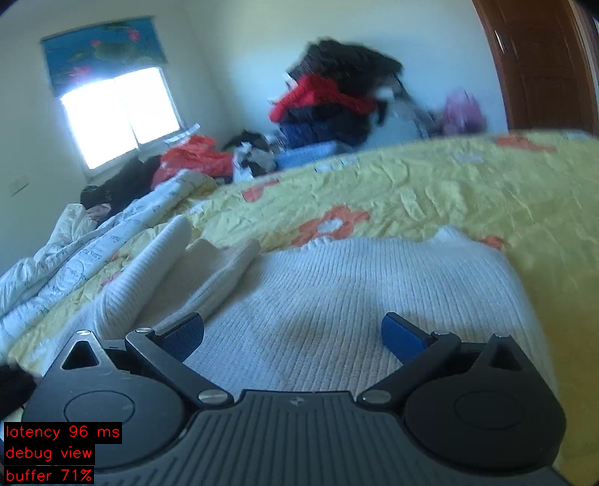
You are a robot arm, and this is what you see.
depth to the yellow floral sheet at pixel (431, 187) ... 0.3m.
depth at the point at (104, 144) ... 1.8m.
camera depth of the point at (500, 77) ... 1.3m.
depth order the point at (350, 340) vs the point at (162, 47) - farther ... The point at (162, 47).
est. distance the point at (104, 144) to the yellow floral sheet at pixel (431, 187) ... 2.4m.
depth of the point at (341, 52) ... 1.5m.
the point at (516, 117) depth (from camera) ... 1.4m.
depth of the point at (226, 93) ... 2.5m.
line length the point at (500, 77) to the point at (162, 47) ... 3.0m.
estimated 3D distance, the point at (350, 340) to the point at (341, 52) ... 2.0m.
